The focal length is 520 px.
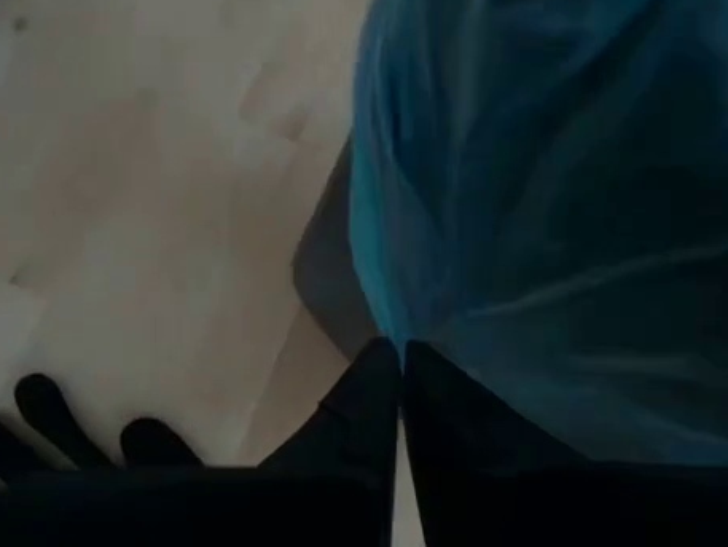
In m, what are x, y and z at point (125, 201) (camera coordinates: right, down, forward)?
(-0.156, -0.047, 0.329)

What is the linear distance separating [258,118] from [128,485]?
1.157 feet

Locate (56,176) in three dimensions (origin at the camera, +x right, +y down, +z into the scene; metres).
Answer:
(-0.197, -0.062, 0.320)

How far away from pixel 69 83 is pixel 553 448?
0.375m

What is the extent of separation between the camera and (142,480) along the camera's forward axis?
0.035 metres

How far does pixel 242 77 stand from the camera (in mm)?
361

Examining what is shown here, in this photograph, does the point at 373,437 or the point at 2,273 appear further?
the point at 2,273

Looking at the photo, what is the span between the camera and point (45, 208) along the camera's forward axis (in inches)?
12.46

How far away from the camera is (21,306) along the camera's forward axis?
303 millimetres

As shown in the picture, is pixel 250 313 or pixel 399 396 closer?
pixel 399 396

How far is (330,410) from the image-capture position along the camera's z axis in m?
0.072

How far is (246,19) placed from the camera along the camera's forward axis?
0.372 metres

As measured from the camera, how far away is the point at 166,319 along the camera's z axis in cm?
32.3

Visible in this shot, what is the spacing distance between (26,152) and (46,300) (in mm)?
97

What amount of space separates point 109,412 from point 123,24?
0.259 metres

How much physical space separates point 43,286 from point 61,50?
0.159 meters

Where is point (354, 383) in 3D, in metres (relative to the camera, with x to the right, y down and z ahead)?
(-0.002, 0.017, 0.082)

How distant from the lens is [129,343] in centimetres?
31.3

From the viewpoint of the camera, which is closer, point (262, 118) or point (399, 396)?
point (399, 396)

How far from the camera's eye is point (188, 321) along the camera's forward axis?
1.074 ft

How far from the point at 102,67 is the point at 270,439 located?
0.269 meters
